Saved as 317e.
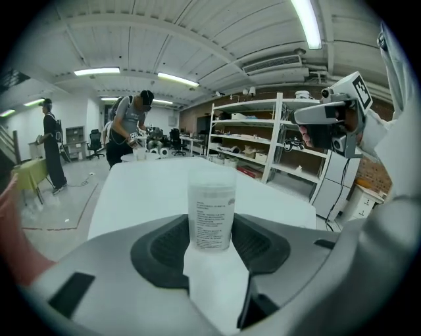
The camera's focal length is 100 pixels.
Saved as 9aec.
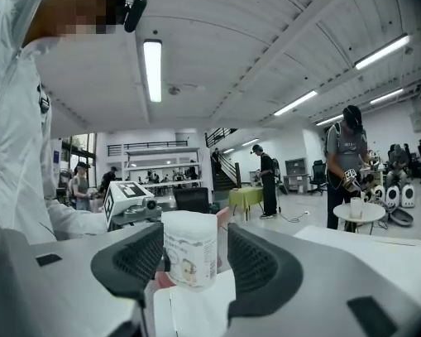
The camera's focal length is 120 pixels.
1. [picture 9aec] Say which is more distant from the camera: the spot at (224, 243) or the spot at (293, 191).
The spot at (293, 191)
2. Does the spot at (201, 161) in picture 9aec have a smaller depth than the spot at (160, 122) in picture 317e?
Yes
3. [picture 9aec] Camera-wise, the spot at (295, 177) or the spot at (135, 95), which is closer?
The spot at (135, 95)
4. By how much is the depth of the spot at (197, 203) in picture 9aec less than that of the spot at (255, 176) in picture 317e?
0.37 m
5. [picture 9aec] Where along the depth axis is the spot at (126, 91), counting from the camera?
~2.11 m
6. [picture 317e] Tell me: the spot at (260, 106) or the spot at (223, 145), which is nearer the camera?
The spot at (260, 106)
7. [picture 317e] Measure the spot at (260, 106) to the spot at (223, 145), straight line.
~2.04 m
